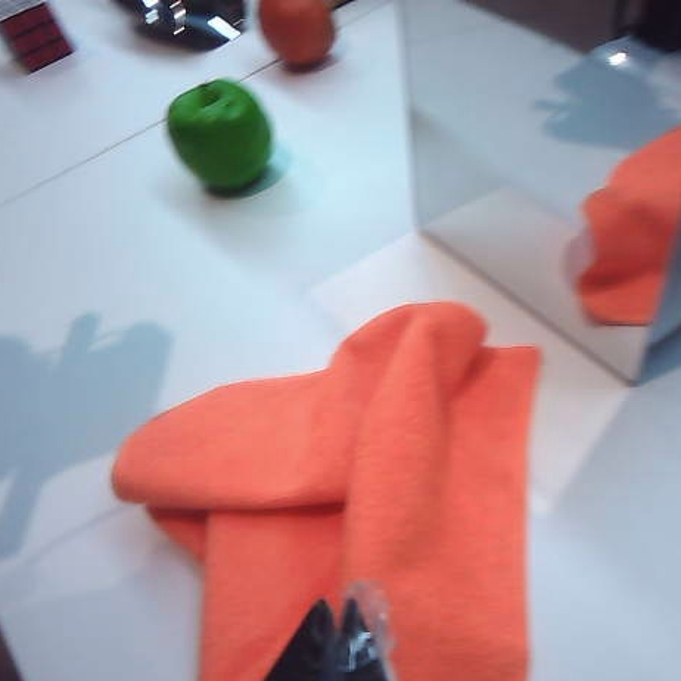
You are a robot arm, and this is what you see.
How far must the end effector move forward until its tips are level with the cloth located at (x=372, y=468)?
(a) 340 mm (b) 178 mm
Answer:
b
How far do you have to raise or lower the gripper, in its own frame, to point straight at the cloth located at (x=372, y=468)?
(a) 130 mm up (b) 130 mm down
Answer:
b
